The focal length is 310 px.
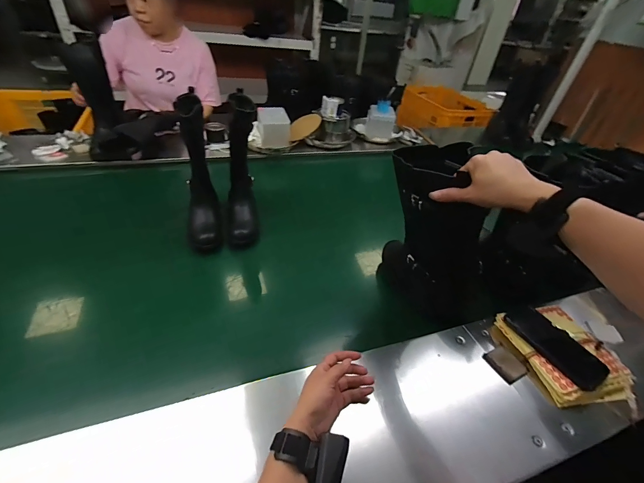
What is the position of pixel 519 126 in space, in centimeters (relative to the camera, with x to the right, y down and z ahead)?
(97.2, -56.8, 154.1)

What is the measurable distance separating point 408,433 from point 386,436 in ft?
0.205

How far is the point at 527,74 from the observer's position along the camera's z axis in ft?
4.541

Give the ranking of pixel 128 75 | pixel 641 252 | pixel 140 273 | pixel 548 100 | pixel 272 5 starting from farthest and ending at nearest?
1. pixel 272 5
2. pixel 548 100
3. pixel 128 75
4. pixel 140 273
5. pixel 641 252

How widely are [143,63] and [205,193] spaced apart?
844 mm

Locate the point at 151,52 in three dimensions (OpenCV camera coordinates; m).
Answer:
(-0.667, -0.736, 1.217)

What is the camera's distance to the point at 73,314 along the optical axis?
597 mm

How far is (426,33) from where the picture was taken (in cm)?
240.1

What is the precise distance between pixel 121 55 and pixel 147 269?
3.380 ft

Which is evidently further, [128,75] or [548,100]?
[548,100]

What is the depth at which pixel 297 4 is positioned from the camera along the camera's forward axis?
2.316 meters

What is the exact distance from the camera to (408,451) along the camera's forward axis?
73.6 cm

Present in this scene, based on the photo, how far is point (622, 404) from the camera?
533 mm

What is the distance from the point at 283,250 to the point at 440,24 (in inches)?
83.69

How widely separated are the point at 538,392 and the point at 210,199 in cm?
79.7

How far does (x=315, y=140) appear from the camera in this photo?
1.275 meters

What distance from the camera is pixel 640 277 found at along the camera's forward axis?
299 millimetres

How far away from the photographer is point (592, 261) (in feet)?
1.118

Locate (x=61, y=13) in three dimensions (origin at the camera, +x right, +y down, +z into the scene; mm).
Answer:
(-1384, -1210, 1657)

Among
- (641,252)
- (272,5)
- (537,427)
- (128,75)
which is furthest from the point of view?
(272,5)

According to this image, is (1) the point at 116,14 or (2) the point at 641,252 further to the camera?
(1) the point at 116,14

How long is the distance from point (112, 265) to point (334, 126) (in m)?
0.931

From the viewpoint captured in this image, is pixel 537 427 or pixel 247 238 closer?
pixel 537 427
